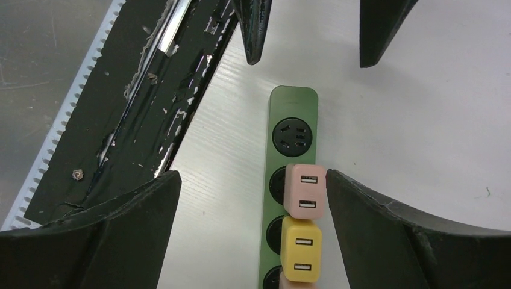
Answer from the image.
The camera defines the axes x right, y down, z forward. What's the position of the socket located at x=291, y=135 relative to it in cm?
(3.5, -0.9, 23.9)

